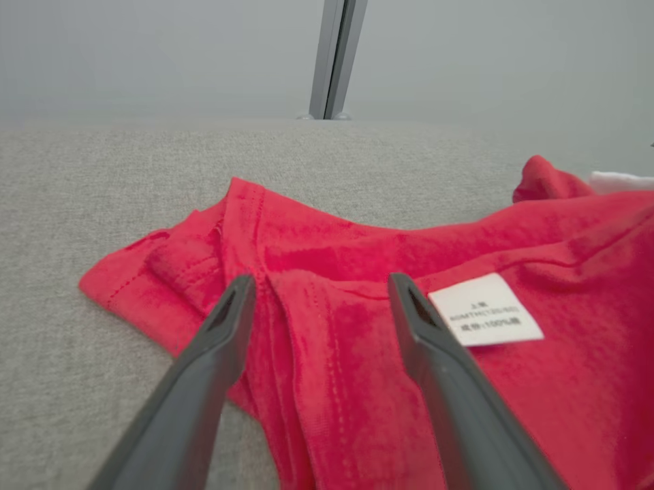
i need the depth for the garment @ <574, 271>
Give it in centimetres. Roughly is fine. ~11 centimetres
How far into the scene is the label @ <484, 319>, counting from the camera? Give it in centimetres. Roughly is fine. ~10 centimetres
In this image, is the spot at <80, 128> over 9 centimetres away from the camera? yep
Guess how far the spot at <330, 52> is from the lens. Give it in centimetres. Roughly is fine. ~48 centimetres
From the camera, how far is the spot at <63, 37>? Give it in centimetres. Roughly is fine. ~36 centimetres
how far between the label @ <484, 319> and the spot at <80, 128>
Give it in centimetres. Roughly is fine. ~26 centimetres
